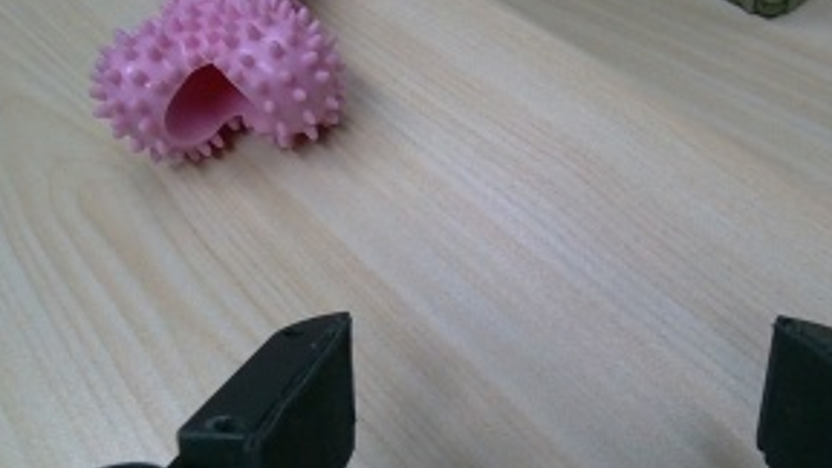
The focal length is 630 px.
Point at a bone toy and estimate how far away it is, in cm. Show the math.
Position in the image: (221, 70)
Opposite edges: (94, 73), (334, 41)
Size in the image = √((334 − 94)² + (73 − 41)²) = 242 px
True size ≈ 5.5 cm
Depth = focal length × true size / size in the image = 630 × 5.5 / 242 = 14.3 cm
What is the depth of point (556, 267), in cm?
13.8
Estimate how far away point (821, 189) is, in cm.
14.1
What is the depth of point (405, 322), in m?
0.136
